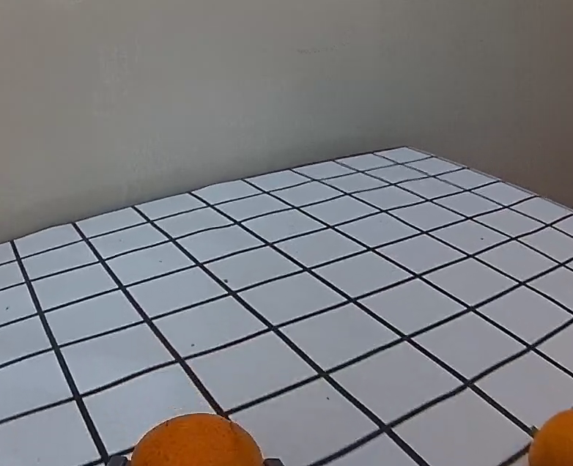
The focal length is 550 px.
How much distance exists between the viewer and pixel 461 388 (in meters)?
0.21

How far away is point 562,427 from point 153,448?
0.413 ft

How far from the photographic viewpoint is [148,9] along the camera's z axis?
397 mm

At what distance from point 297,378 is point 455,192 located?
26.6 cm

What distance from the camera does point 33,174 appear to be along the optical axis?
383mm

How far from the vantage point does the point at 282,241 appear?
0.34 meters

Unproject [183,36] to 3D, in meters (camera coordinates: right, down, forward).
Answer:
(-0.076, -0.161, 0.419)

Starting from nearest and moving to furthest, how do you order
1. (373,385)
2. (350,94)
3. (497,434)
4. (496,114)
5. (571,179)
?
(497,434) → (373,385) → (350,94) → (496,114) → (571,179)

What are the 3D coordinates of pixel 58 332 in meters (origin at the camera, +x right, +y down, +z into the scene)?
(-0.112, 0.047, 0.253)

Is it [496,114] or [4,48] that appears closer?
[4,48]

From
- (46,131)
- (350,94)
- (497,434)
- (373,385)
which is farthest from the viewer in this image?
(350,94)

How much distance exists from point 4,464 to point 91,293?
0.13 metres

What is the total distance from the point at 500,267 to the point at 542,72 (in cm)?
51.5

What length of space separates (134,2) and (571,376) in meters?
0.38

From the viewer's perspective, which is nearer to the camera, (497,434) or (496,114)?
(497,434)

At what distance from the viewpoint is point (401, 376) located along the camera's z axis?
0.727ft

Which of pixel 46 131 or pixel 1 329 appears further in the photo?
pixel 46 131

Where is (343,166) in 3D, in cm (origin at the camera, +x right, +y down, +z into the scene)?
(5.1, -5.9, 48.6)

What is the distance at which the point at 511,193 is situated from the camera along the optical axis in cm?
43.2

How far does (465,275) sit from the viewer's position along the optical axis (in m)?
0.30

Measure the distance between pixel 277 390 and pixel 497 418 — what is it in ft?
0.29

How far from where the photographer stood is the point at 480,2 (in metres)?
0.59

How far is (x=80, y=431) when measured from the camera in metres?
0.19
